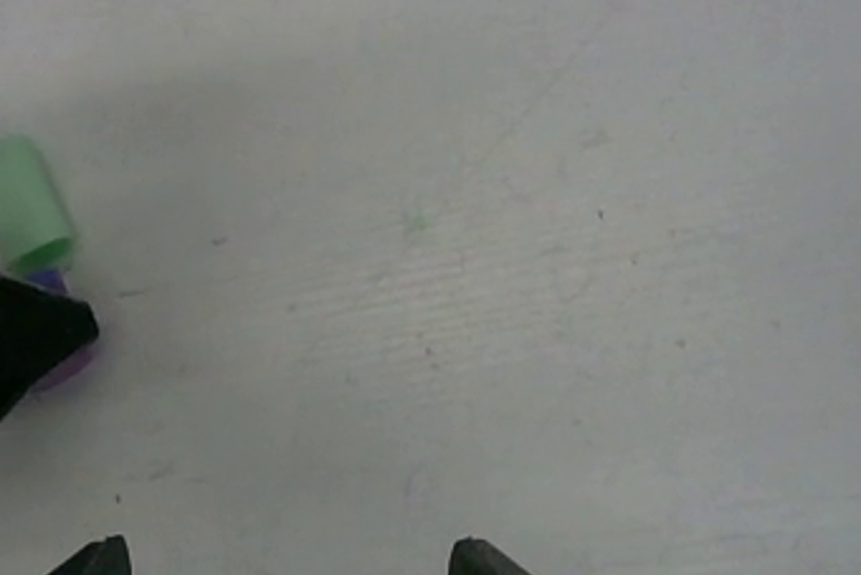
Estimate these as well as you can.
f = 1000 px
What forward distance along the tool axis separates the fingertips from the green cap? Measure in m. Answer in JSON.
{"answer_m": 0.165}

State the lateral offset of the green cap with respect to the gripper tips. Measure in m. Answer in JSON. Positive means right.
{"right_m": -0.085}

